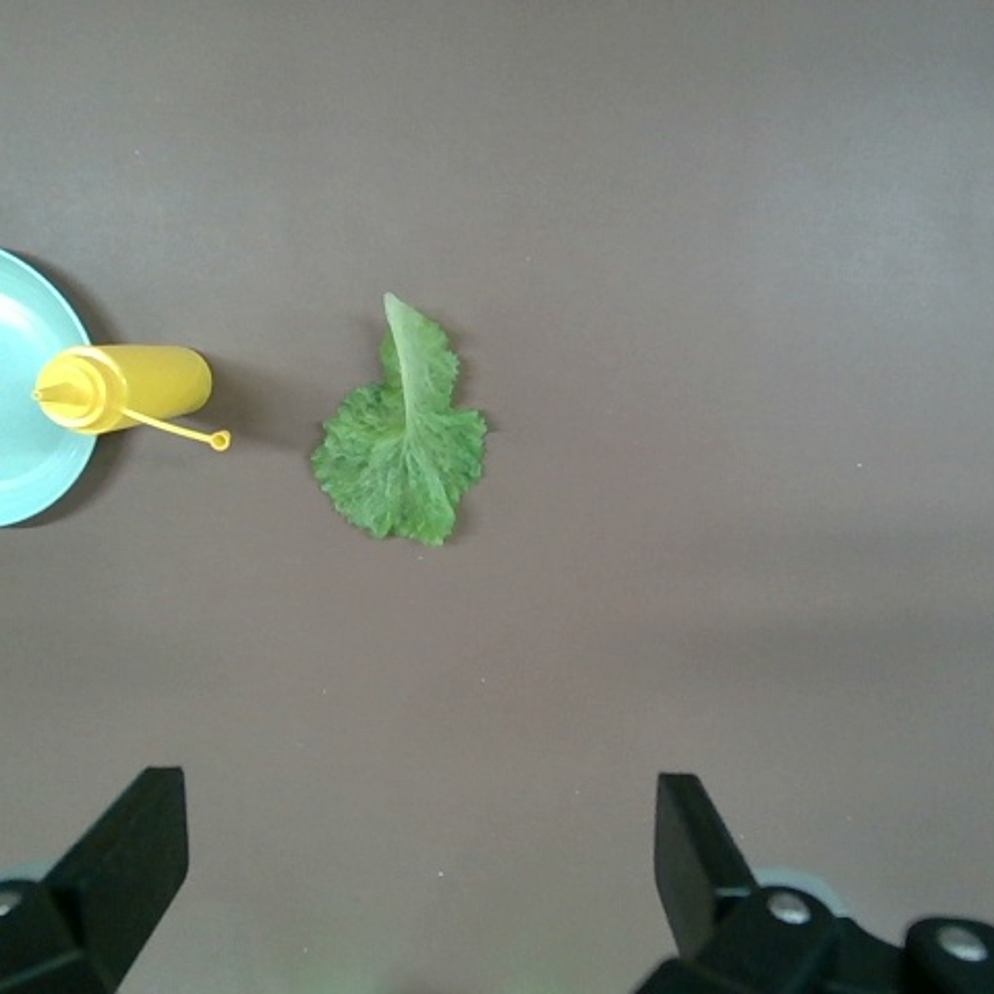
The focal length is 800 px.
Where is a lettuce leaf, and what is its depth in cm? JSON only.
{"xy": [400, 433], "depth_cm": 55.7}
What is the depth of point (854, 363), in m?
0.556
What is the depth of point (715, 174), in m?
0.533
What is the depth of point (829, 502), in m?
0.575
